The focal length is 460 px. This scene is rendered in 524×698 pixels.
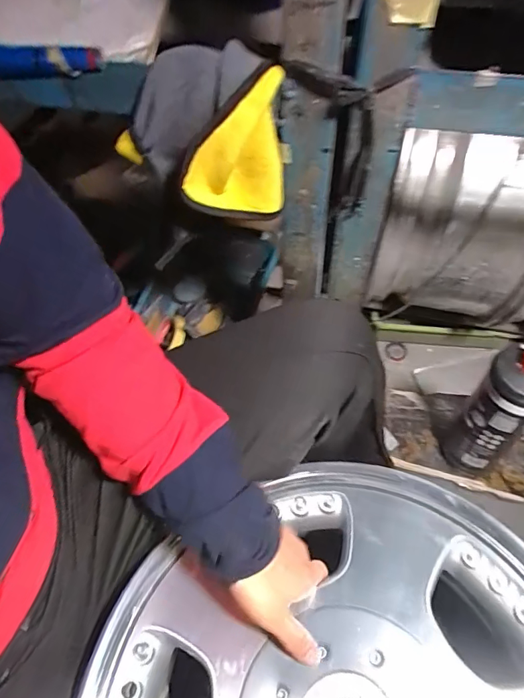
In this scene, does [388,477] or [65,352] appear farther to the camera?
[388,477]

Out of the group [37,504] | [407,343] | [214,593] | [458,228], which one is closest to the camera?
[37,504]

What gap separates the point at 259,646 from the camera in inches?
16.27

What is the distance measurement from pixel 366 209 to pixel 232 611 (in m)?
0.404

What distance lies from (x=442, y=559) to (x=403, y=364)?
627 mm

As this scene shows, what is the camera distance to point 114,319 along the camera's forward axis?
37.2 cm

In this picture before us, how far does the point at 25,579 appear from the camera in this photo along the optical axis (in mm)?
373

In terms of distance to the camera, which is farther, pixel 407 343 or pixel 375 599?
pixel 407 343

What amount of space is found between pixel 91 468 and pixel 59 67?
1.201ft

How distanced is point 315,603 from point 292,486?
0.383ft

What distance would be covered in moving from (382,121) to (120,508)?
41.8 centimetres

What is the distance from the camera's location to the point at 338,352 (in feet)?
1.307

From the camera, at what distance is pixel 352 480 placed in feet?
1.637

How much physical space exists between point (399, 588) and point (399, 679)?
0.071 m

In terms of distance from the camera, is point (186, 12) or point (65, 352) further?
point (186, 12)

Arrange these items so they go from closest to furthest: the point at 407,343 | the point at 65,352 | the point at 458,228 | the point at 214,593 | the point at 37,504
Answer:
the point at 65,352 → the point at 37,504 → the point at 214,593 → the point at 458,228 → the point at 407,343

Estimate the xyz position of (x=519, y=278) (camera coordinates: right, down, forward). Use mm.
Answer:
(388, -106, 686)

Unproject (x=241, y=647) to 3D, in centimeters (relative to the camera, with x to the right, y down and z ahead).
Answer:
(-1.9, 27.2, 41.6)

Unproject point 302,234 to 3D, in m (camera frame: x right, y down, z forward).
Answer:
(0.044, -0.125, 0.494)

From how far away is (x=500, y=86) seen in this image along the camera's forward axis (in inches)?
12.93

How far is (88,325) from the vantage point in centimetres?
36.0

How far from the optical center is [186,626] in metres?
0.434

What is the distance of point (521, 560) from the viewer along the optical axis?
17.23 inches
